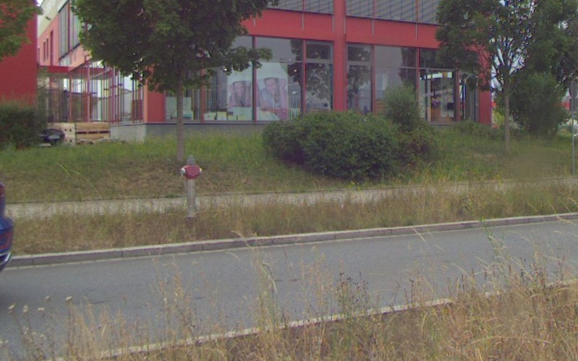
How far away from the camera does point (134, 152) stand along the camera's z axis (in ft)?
60.1

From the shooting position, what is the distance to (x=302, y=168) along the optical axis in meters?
18.4

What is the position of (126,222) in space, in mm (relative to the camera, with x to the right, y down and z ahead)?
(-2247, 538, 9078)

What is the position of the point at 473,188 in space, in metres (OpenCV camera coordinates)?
(4.08, 0.15, 14.14)

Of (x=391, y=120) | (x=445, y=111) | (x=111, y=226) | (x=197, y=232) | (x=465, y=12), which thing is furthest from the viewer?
(x=445, y=111)

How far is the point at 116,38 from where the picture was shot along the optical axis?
16.2 m

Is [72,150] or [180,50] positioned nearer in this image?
[180,50]

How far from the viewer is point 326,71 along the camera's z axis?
28.0 m

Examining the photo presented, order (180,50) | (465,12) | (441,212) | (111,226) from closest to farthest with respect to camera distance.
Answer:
(111,226), (441,212), (180,50), (465,12)

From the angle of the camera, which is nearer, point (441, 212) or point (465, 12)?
point (441, 212)

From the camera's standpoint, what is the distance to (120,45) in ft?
53.2

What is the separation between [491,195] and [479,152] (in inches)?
439

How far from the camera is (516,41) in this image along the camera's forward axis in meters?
24.4

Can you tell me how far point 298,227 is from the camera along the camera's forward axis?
997 cm

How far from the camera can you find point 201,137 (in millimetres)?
21032

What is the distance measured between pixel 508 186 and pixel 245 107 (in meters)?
15.2

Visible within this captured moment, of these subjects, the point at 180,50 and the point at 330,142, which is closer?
the point at 180,50

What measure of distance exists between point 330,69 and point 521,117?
30.4 feet

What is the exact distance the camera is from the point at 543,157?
23410 millimetres

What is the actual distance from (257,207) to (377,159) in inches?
338

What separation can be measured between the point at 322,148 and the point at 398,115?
170 inches

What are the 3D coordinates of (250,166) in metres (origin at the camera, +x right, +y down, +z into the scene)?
(-1.06, -0.39, 18.11)

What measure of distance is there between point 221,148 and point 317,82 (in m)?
10.6
